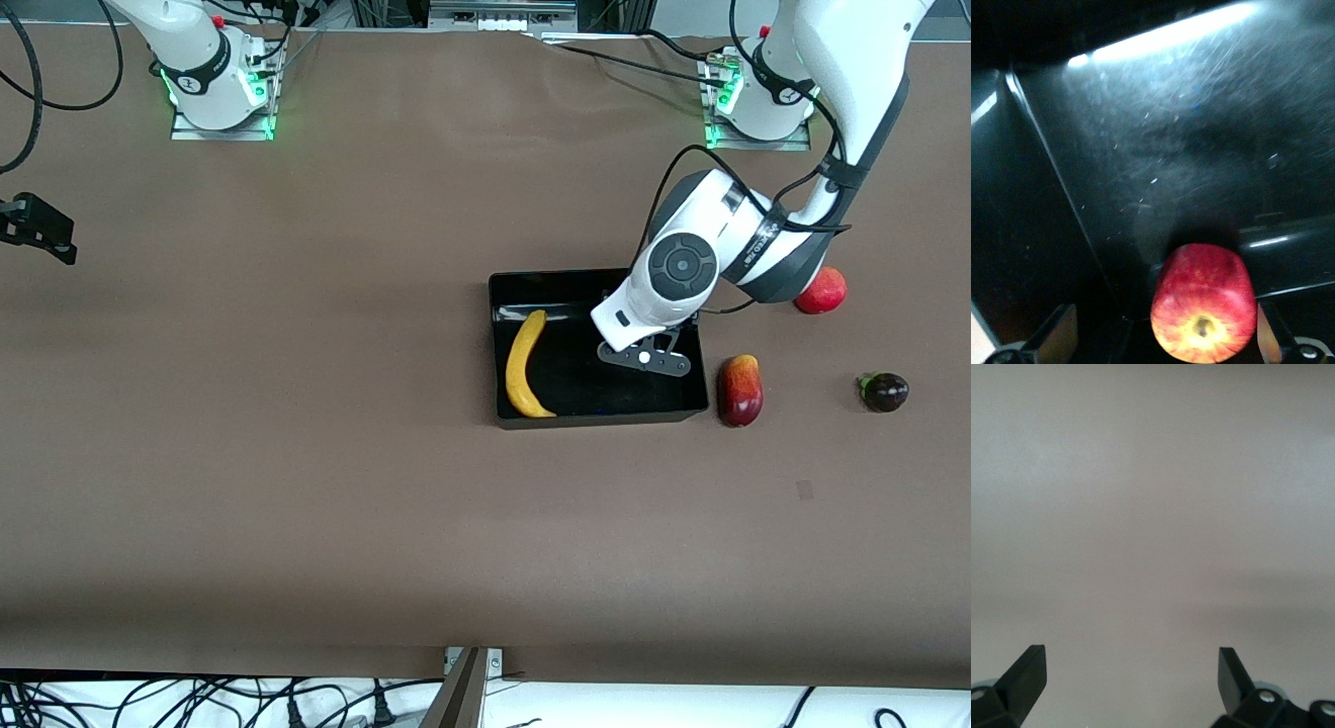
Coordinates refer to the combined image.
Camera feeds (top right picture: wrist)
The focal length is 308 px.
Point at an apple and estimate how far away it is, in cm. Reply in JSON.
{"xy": [1204, 304], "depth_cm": 17.7}
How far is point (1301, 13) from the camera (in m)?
0.176
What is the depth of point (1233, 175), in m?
0.213
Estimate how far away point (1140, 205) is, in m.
0.224
